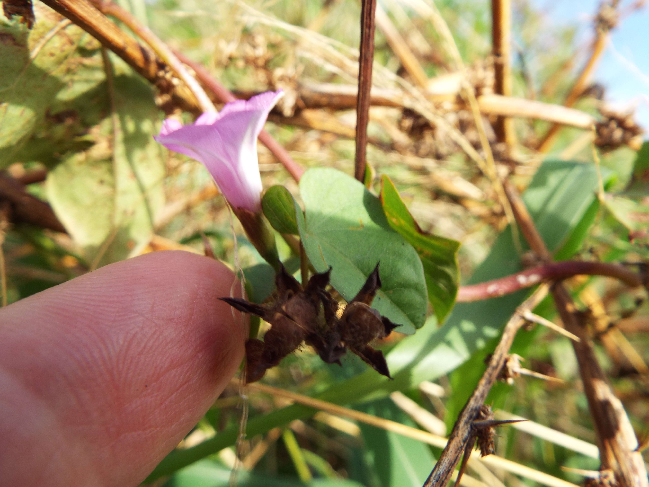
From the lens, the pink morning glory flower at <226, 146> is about 2.0 in away.
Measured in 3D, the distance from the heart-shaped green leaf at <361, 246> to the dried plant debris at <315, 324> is 0.4 in.
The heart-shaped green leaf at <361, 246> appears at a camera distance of 2.1 in.
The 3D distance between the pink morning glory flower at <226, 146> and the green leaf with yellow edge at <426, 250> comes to 1.1 in.
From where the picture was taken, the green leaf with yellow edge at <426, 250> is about 2.4 in away.
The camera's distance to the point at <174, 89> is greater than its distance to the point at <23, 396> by 1.1 in.
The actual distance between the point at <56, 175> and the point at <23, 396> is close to 1.8 in.
